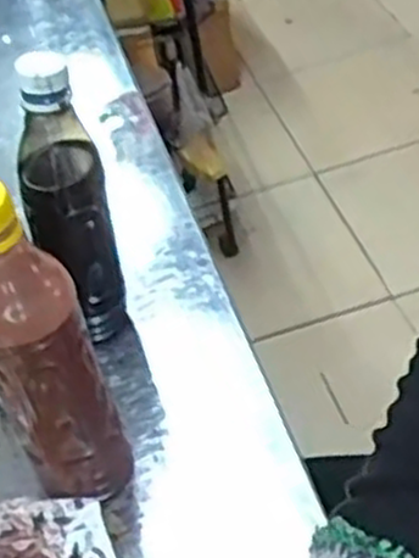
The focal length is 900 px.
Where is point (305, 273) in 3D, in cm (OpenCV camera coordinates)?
(17.7, -1.0, 169.4)

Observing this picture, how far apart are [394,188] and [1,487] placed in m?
1.424

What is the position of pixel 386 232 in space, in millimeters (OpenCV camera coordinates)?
(343, -91, 1777)

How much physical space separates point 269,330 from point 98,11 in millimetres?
733

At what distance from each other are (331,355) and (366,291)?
7.53 inches

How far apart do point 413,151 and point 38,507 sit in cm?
153.4

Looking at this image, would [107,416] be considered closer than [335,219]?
Yes

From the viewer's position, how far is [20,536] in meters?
0.514

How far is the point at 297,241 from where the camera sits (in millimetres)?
1761

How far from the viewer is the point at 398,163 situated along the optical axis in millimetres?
1889

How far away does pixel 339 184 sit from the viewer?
1.859 meters

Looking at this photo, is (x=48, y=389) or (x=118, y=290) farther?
(x=118, y=290)

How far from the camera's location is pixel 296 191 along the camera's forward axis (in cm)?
183.4

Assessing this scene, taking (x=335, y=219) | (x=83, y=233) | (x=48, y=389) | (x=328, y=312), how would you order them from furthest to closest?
(x=335, y=219), (x=328, y=312), (x=83, y=233), (x=48, y=389)

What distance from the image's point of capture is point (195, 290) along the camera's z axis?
66.7 centimetres

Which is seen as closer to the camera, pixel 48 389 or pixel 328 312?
pixel 48 389

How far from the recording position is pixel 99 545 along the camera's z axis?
19.84 inches

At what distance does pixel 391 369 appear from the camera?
1483 millimetres

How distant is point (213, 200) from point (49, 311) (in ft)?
3.955

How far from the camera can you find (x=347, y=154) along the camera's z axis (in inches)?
75.54

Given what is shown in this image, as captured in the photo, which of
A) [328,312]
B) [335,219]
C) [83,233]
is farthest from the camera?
[335,219]

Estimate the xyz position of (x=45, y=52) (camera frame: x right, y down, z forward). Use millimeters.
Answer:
(-183, -253, 994)

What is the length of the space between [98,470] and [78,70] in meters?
0.637
